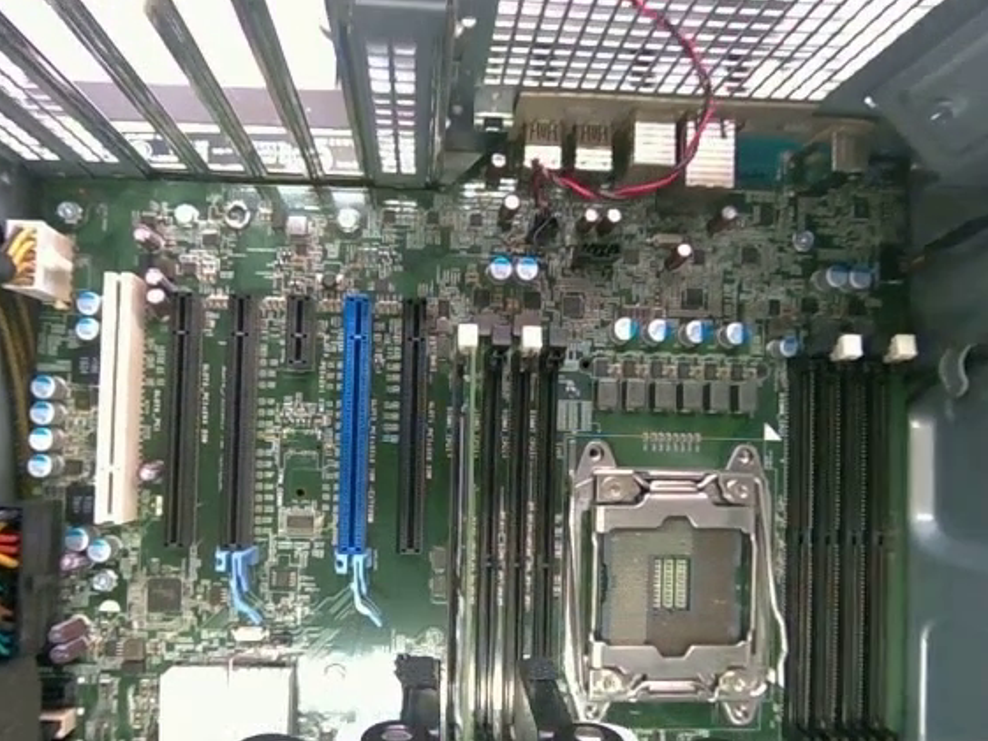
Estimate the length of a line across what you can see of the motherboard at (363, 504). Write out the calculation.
Physical size ≈ 30.8 cm
Opposite edges: (67, 513), (901, 489)
Size in pixels = √((901 − 67)² + (513 − 489)²) = 834 px
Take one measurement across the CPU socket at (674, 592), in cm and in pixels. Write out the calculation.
Physical size ≈ 8.4 cm
Opposite edges: (670, 700), (679, 470)
Size in pixels = √((679 − 670)² + (700 − 470)²) = 230 px
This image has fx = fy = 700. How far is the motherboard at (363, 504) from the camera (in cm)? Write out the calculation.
Depth = focal length × physical size / size in pixels = 700 × 30.8 / 834 = 25.9 cm
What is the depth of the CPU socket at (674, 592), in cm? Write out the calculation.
Depth = focal length × physical size / size in pixels = 700 × 8.4 / 230 = 25.6 cm
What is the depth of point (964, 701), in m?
0.236
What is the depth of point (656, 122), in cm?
23.2
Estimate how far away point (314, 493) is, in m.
0.253
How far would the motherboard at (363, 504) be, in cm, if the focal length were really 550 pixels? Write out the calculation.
Depth = focal length × physical size / size in pixels = 550 × 30.8 / 834 = 20.3 cm
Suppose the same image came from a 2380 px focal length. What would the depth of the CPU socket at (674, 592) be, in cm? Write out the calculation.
Depth = focal length × physical size / size in pixels = 2380 × 8.4 / 230 = 86.9 cm
